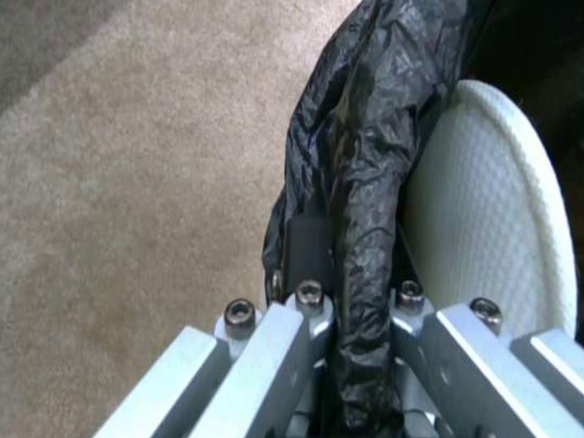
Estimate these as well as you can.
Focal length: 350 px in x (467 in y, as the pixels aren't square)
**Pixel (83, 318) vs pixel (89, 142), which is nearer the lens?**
Pixel (83, 318), I think.

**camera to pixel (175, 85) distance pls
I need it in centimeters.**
Its depth is about 50.1 cm.

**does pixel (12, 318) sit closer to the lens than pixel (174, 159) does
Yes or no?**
yes

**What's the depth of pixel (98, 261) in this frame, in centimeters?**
Close to 39.4 cm.

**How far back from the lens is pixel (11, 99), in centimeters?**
Maybe 43.7 cm.

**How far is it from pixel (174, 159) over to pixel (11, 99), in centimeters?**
My estimate is 20.1 cm.

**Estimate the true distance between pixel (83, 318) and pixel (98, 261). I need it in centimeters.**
Looks like 4.8 cm.

